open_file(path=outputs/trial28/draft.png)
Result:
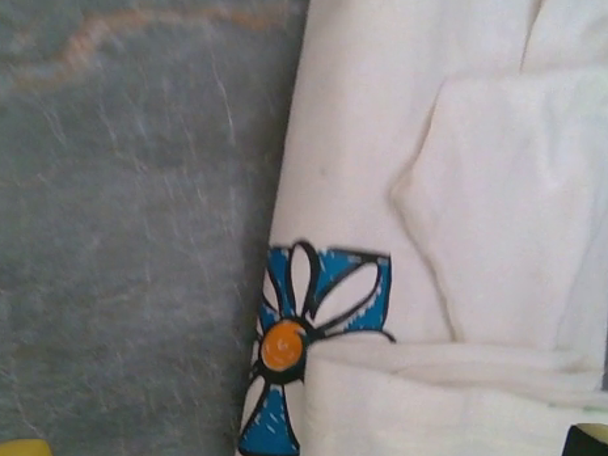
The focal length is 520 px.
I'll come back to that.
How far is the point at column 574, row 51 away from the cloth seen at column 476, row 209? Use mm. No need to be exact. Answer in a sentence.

The point at column 574, row 51 and the cloth seen at column 476, row 209 are 102 millimetres apart.

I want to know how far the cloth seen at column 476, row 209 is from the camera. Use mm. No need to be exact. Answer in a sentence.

The cloth seen at column 476, row 209 appears at a camera distance of 207 millimetres.

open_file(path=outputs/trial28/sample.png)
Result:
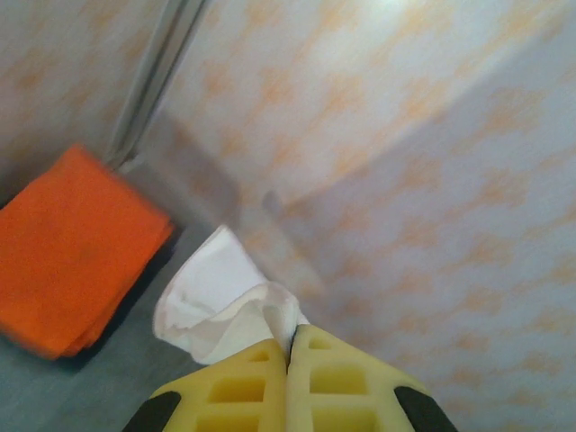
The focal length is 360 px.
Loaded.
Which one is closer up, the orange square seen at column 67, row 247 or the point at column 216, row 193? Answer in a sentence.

Checking the orange square seen at column 67, row 247 against the point at column 216, row 193, the one with less depth is the orange square seen at column 67, row 247.

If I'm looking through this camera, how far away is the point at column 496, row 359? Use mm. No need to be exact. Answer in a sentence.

The point at column 496, row 359 appears at a camera distance of 566 millimetres.

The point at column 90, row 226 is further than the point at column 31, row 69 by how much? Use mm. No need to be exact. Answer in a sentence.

The depth gap between the point at column 31, row 69 and the farther point at column 90, row 226 is 77 millimetres.

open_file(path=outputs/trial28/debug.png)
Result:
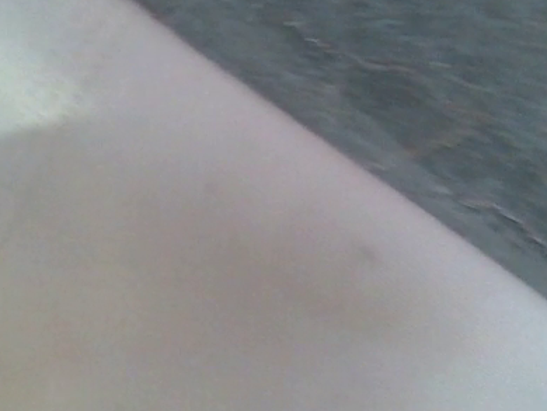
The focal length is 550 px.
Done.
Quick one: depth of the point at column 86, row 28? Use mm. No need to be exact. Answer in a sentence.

The point at column 86, row 28 appears at a camera distance of 111 millimetres.

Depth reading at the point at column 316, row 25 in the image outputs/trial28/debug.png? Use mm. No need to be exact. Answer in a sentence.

The point at column 316, row 25 in the image outputs/trial28/debug.png appears at a camera distance of 117 millimetres.

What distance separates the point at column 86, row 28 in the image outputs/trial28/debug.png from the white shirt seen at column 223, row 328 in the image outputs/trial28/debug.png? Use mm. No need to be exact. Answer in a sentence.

The distance separating the point at column 86, row 28 in the image outputs/trial28/debug.png and the white shirt seen at column 223, row 328 in the image outputs/trial28/debug.png is roughly 69 millimetres.

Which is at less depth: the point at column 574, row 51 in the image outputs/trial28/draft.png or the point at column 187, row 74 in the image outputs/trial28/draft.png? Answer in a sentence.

For the point at column 574, row 51 in the image outputs/trial28/draft.png versus the point at column 187, row 74 in the image outputs/trial28/draft.png, closer to the camera is the point at column 187, row 74 in the image outputs/trial28/draft.png.

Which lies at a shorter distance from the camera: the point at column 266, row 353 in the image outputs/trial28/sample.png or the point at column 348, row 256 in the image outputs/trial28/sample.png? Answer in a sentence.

From the camera's viewpoint, the closer of the point at column 266, row 353 in the image outputs/trial28/sample.png and the point at column 348, row 256 in the image outputs/trial28/sample.png is the point at column 266, row 353 in the image outputs/trial28/sample.png.

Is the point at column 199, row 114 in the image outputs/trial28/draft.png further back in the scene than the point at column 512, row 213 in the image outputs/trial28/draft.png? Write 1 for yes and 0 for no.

0

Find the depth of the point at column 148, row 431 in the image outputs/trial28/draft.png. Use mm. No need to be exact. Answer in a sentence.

From the lens, the point at column 148, row 431 in the image outputs/trial28/draft.png is about 164 millimetres away.

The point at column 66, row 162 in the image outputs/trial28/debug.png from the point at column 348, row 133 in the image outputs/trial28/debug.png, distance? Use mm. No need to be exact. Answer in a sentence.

The distance of the point at column 66, row 162 in the image outputs/trial28/debug.png from the point at column 348, row 133 in the image outputs/trial28/debug.png is about 59 millimetres.

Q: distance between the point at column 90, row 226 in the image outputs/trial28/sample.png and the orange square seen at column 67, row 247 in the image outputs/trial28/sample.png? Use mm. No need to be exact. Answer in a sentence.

The distance from the point at column 90, row 226 in the image outputs/trial28/sample.png to the orange square seen at column 67, row 247 in the image outputs/trial28/sample.png is 35 millimetres.

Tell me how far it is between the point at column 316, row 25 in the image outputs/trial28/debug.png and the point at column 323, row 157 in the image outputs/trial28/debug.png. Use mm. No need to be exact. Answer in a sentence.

As the crow flies, the point at column 316, row 25 in the image outputs/trial28/debug.png to the point at column 323, row 157 in the image outputs/trial28/debug.png is 27 millimetres.

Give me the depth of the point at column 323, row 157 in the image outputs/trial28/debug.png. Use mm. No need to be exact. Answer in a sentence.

The point at column 323, row 157 in the image outputs/trial28/debug.png has a depth from the camera of 119 millimetres.

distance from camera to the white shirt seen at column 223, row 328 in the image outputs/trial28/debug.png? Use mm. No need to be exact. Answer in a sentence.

The range from the camera to the white shirt seen at column 223, row 328 in the image outputs/trial28/debug.png is 120 millimetres.

